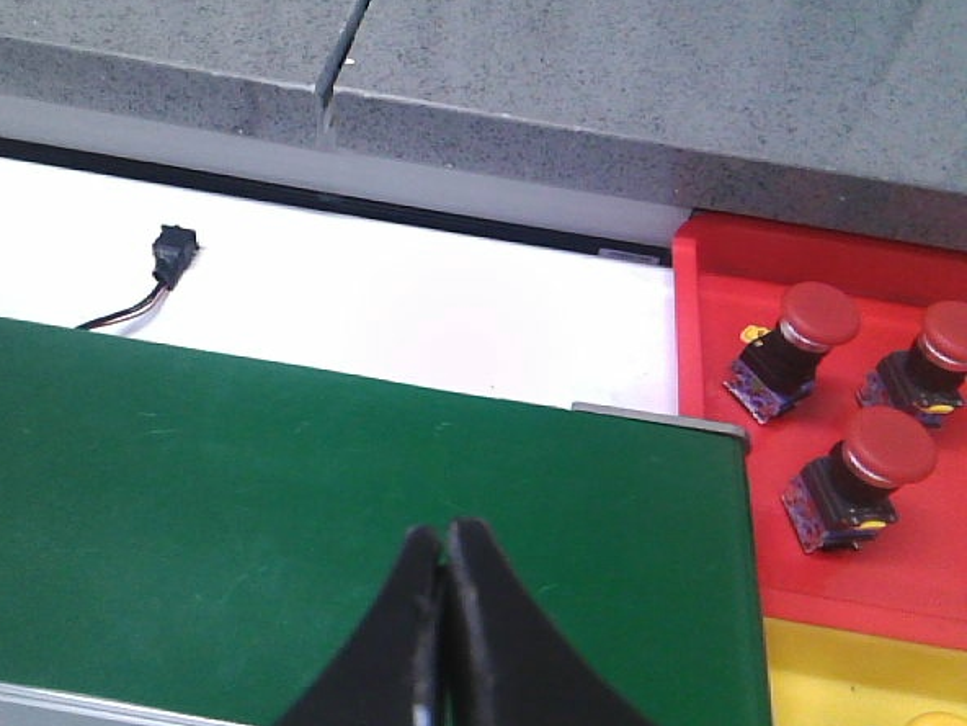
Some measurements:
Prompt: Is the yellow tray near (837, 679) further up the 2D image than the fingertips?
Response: No.

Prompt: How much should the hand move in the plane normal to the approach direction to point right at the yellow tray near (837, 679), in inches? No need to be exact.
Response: Go 7 in right and 7 in down.

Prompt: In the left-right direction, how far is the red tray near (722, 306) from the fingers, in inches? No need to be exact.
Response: I'd say 7 in right.

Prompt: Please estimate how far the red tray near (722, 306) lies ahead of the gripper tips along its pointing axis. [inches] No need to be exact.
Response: About 15 in.

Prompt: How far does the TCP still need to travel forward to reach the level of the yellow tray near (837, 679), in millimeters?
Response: It's 189 mm.

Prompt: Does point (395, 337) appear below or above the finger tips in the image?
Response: In the image, point (395, 337) is above the finger tips.

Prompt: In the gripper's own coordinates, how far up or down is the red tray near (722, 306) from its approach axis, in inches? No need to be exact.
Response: You'd move 3 in down.

